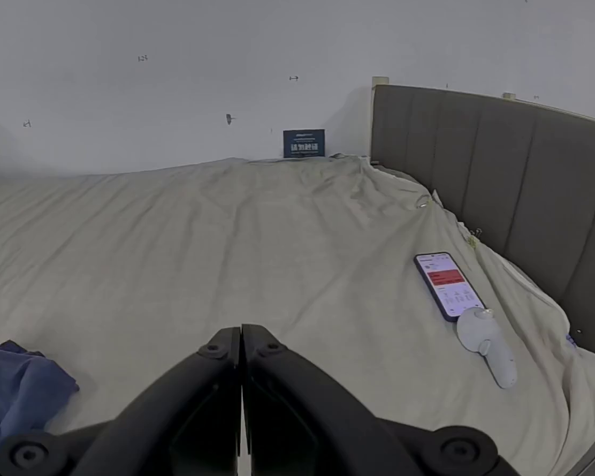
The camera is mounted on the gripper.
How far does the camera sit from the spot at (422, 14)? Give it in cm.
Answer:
Approximately 104.1 cm
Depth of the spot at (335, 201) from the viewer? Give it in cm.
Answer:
Approximately 80.0 cm
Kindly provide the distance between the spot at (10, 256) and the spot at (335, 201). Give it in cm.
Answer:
Approximately 83.0 cm
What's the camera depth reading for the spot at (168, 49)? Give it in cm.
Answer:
Approximately 95.6 cm
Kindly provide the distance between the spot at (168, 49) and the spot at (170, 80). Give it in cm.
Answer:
Approximately 13.0 cm
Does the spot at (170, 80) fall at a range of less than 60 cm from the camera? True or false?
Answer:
False
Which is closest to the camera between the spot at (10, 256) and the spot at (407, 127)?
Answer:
The spot at (10, 256)
